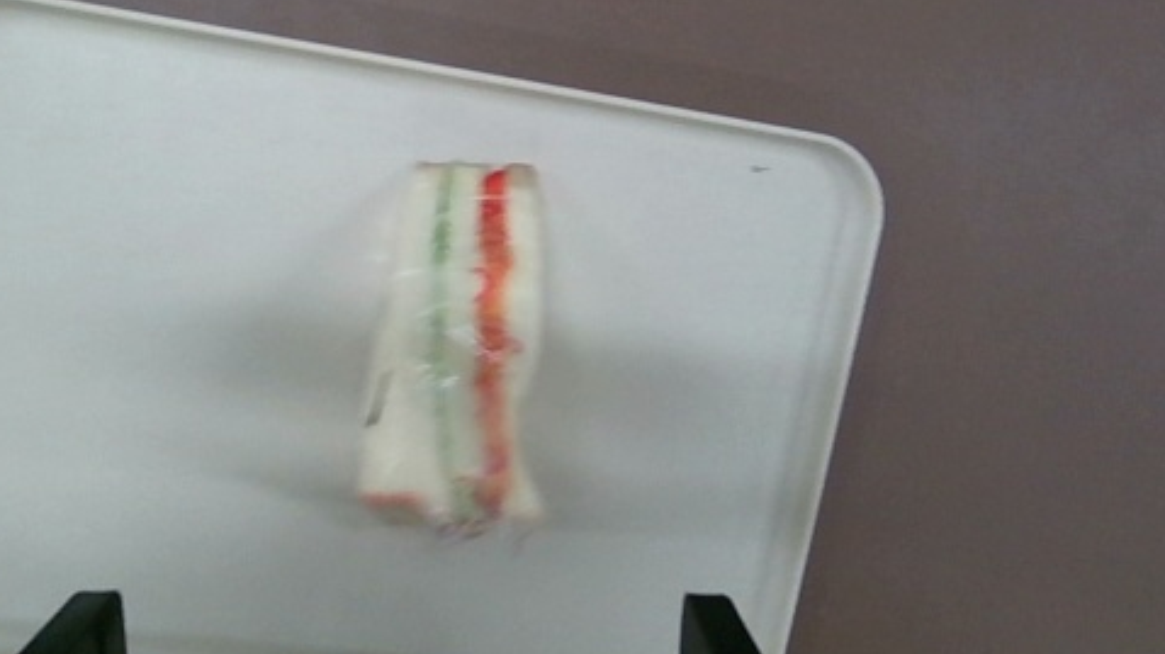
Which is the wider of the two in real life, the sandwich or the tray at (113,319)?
The tray

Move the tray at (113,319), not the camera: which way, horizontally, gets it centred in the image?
Right

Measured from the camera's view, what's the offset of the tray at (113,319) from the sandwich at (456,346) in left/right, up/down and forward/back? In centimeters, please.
Left: 13.3 centimeters, up: 1.0 centimeters and forward: 0.8 centimeters

